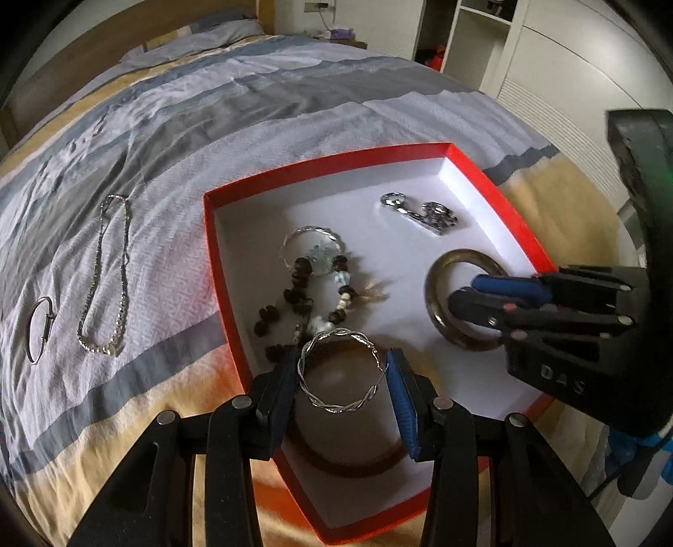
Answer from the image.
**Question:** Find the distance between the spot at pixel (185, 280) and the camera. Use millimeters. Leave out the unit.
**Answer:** 151

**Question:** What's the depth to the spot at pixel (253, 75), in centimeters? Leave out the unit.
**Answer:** 35.4

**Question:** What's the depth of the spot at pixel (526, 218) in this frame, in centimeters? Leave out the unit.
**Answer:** 20.2

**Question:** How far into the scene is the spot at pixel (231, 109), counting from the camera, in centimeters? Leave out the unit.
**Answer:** 26.6

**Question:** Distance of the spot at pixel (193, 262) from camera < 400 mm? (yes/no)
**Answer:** yes

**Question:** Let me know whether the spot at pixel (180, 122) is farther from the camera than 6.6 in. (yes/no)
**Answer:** yes

